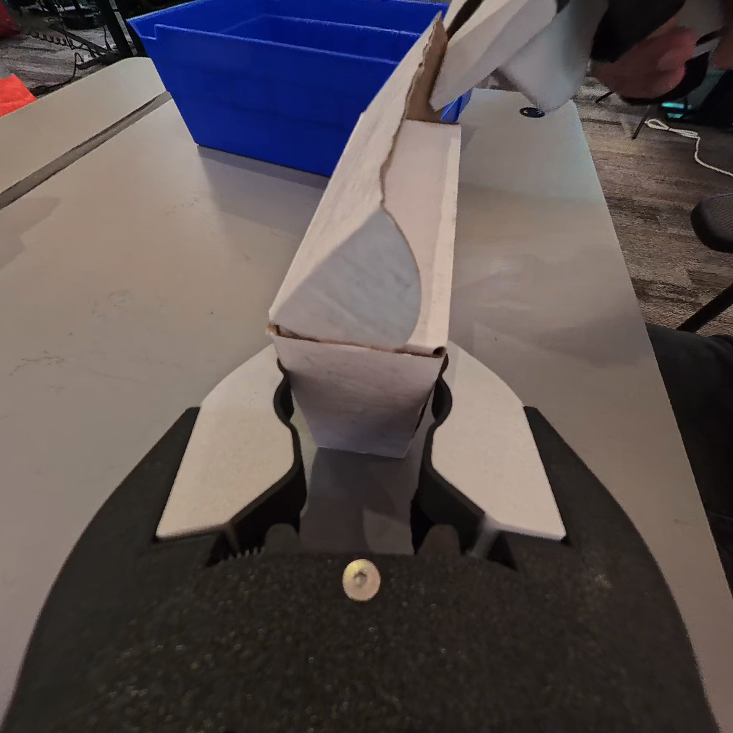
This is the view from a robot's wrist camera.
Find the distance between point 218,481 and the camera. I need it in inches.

2.7 inches or so.

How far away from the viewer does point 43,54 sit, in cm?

The camera is 259.3 centimeters from point 43,54.

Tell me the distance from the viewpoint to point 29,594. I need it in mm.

Looks like 140 millimeters.

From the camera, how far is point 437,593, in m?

I'd estimate 0.047 meters.

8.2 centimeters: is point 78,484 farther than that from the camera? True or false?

True

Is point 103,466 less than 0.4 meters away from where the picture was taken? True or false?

True

